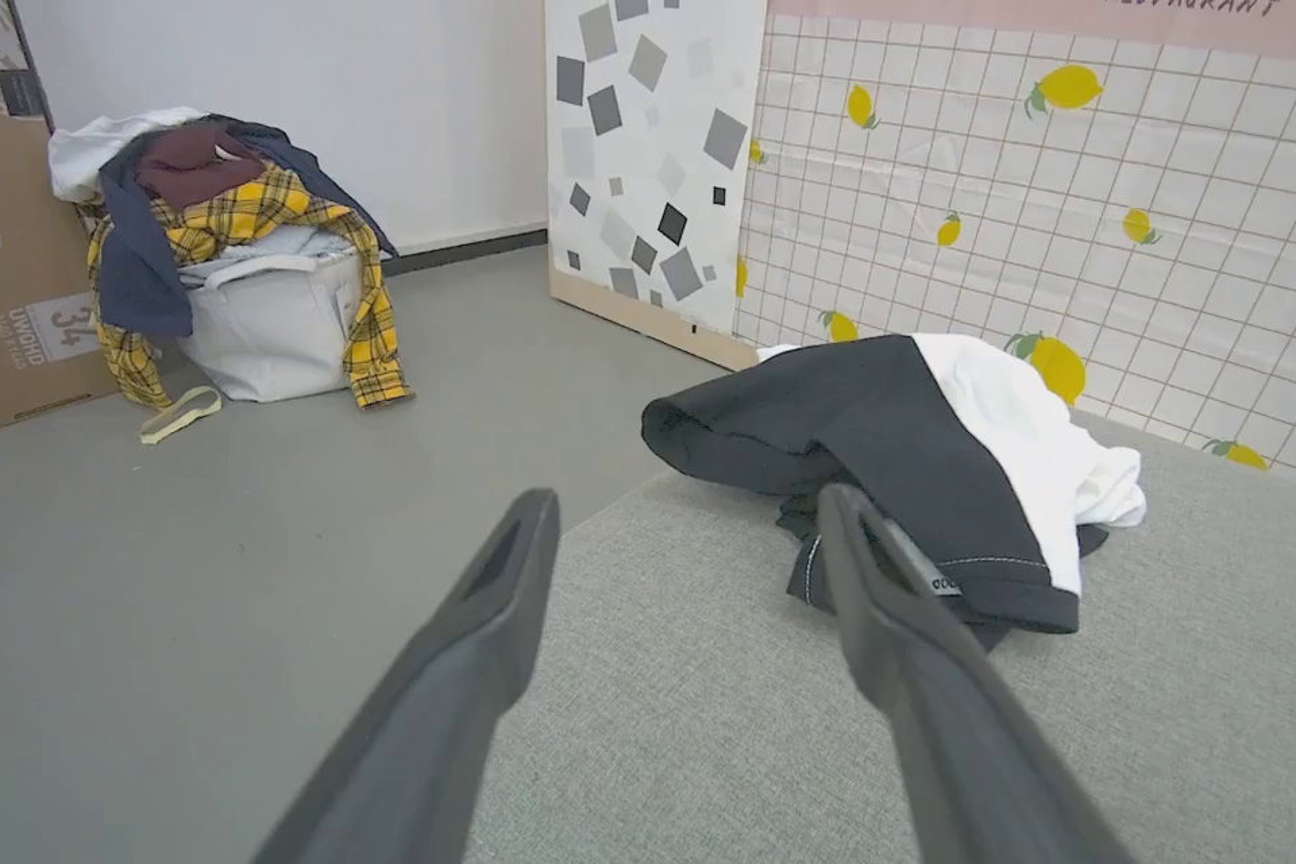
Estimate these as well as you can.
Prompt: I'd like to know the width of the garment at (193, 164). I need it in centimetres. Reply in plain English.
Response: For the garment at (193, 164), the width is 15 cm.

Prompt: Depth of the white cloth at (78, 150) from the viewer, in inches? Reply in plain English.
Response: Relative to the camera, the white cloth at (78, 150) sits at a depth of 35 in.

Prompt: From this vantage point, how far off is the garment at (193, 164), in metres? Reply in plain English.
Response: Relative to the camera, the garment at (193, 164) sits at a depth of 0.94 m.

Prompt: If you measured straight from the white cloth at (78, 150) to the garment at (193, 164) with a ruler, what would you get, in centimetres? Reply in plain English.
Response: Measured point to point, the white cloth at (78, 150) and the garment at (193, 164) are 14 cm apart.

